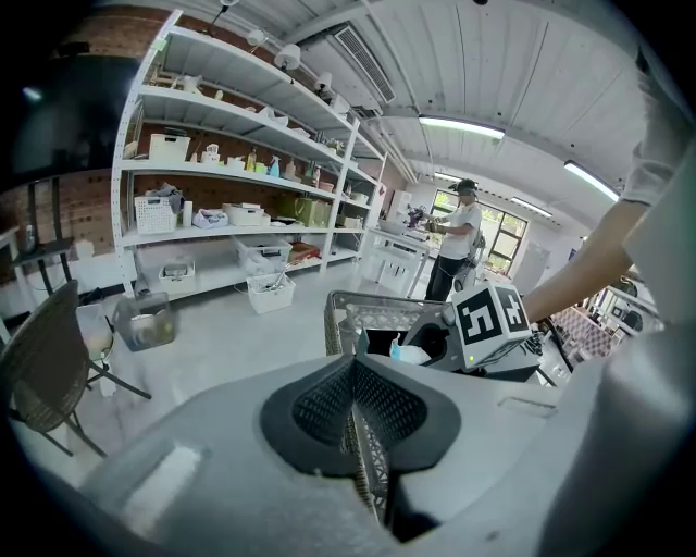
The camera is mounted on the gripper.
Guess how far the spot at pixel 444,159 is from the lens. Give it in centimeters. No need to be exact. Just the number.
332
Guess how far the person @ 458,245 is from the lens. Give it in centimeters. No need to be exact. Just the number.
166
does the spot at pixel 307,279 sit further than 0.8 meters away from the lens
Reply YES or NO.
YES
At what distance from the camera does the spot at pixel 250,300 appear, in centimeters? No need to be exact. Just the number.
127
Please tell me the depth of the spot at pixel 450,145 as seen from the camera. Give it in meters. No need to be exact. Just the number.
2.64
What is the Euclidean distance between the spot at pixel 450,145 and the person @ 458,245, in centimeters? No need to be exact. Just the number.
279
